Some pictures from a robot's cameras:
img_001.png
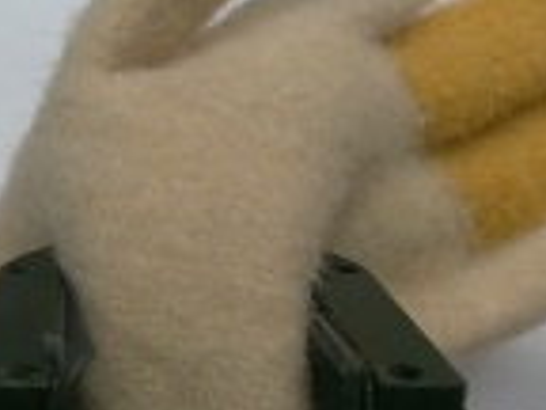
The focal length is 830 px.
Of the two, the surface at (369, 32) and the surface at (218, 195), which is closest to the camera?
The surface at (218, 195)
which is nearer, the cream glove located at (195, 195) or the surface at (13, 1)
The cream glove located at (195, 195)
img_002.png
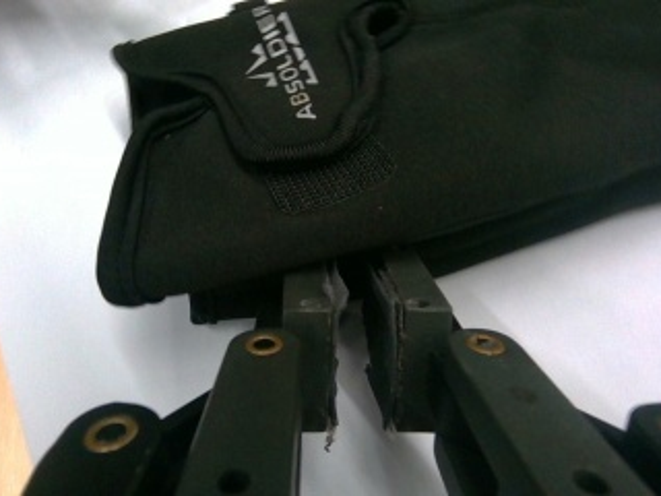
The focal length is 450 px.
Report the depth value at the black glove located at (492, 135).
109 millimeters
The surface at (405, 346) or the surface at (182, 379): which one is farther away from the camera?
The surface at (182, 379)
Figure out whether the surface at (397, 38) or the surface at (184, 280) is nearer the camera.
The surface at (184, 280)
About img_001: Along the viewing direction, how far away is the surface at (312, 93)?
98 millimeters
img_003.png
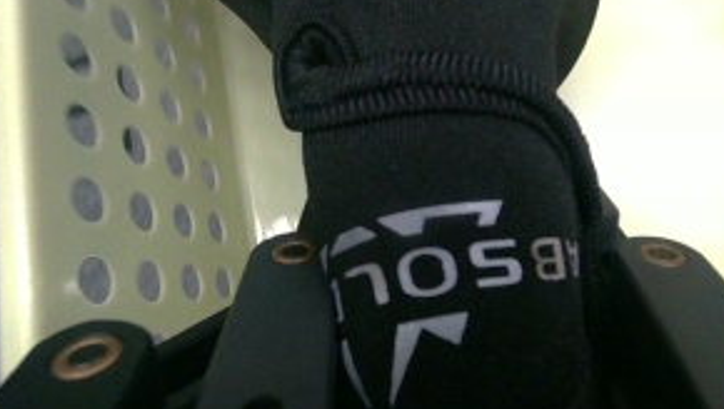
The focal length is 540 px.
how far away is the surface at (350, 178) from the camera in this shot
70 millimeters
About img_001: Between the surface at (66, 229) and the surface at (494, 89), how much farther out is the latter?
32 millimeters
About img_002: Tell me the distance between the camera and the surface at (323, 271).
92 millimeters
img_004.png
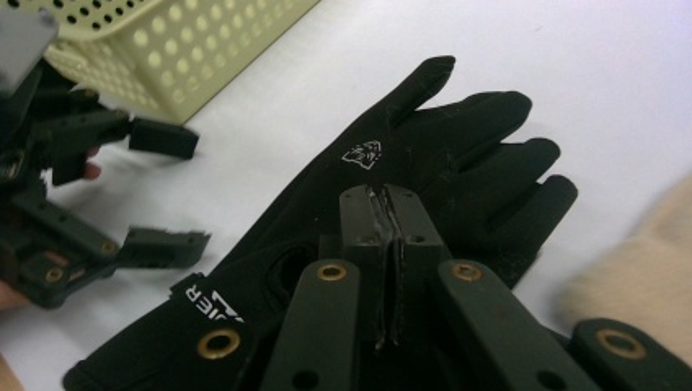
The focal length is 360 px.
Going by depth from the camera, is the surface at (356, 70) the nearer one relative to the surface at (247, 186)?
No
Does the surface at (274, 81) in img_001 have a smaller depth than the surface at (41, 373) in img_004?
Yes
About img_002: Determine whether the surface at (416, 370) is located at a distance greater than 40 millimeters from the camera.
Yes
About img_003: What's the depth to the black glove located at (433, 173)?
66 millimeters
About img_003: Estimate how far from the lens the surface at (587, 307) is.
77 millimeters
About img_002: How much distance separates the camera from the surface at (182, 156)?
107 millimeters
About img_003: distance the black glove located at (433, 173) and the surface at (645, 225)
105 millimeters
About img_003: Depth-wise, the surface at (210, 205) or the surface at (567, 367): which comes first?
The surface at (567, 367)
